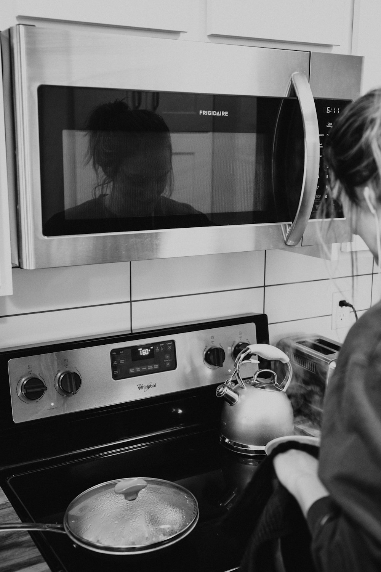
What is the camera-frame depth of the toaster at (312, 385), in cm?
147.3
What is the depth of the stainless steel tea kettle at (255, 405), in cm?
124.2
